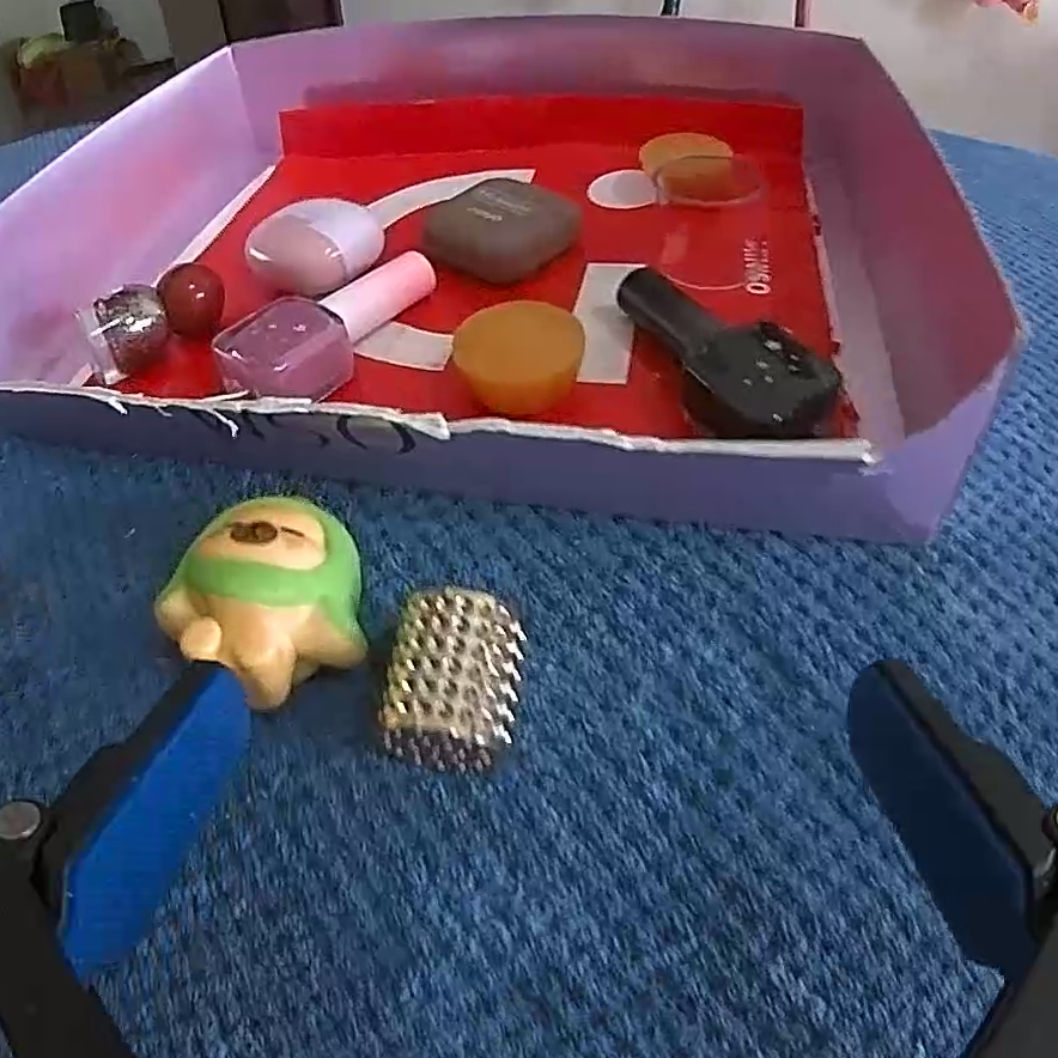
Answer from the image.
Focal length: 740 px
**Question:** If you ran np.fliplr on the photo, which side would the dark bottle located at column 736, row 357 appear on, left or right?
A: left B: right
**Answer:** A

**Question:** If rows were numbered upward starting from the bottom edge, which of the gold studded cylinder located at column 455, row 680 or the dark bottle located at column 736, row 357 would be in a higher-numbered row?
A: the gold studded cylinder B: the dark bottle
**Answer:** B

**Question:** If one sentence says the dark bottle located at column 736, row 357 is not left of centre and another says the dark bottle located at column 736, row 357 is not right of centre, which sentence is wrong, the second or the first?
A: the first B: the second
**Answer:** B

